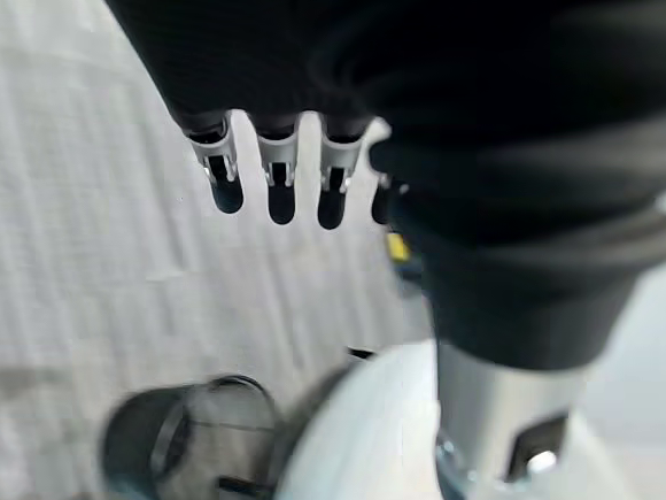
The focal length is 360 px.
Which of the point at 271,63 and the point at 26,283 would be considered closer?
the point at 271,63

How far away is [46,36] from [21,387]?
603 mm

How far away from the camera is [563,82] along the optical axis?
4.2 centimetres

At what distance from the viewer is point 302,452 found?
79.7 centimetres

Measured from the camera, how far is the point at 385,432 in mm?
672

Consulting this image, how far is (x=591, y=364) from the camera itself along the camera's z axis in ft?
0.203

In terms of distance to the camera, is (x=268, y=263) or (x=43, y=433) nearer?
(x=43, y=433)

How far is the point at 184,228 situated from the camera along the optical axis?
2.560ft

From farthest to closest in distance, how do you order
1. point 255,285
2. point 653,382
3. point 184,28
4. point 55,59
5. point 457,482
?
1. point 653,382
2. point 255,285
3. point 55,59
4. point 457,482
5. point 184,28

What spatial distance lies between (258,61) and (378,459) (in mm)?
701

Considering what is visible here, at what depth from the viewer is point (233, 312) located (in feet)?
2.696

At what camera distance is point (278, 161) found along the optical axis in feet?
0.523

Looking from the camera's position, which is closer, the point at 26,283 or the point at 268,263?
the point at 26,283

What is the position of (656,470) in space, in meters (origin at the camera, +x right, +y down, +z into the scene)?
(1.166, 0.795, 1.219)

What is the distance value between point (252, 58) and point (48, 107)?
769mm

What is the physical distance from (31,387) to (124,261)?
242 mm

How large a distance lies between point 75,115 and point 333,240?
0.704m

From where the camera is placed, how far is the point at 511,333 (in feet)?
0.185

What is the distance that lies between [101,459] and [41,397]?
139 mm

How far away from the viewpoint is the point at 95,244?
0.644m

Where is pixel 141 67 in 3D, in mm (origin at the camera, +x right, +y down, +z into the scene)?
(-406, -386, 798)

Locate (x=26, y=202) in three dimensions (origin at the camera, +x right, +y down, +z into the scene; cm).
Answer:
(-48.7, -7.4, 58.4)

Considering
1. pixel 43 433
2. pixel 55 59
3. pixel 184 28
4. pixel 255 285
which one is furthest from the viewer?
pixel 255 285
